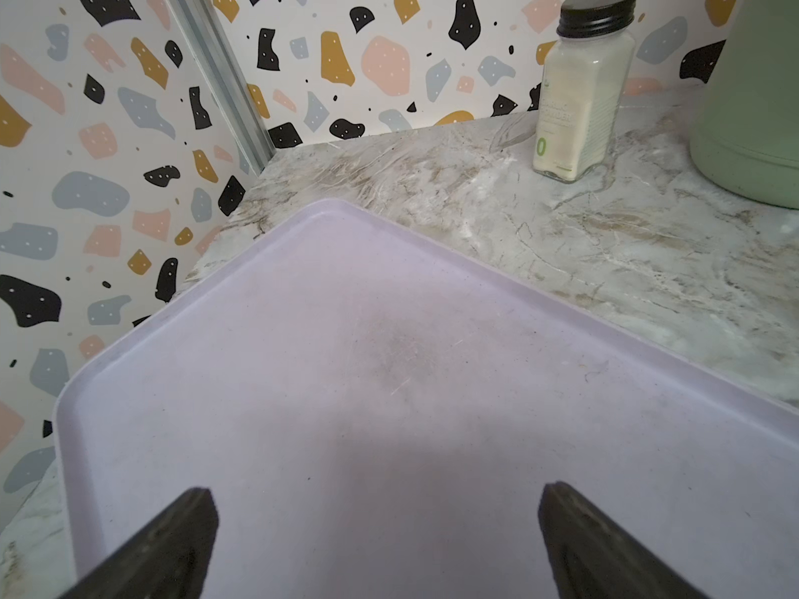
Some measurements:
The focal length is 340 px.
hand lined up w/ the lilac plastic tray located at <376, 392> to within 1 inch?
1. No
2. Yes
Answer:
1. No
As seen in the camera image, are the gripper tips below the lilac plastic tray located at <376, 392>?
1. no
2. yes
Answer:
2. yes
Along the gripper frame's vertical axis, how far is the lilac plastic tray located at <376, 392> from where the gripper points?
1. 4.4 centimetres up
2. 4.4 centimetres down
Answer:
2. 4.4 centimetres down
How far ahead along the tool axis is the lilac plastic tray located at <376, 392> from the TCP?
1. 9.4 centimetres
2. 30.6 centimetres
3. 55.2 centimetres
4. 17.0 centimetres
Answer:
1. 9.4 centimetres
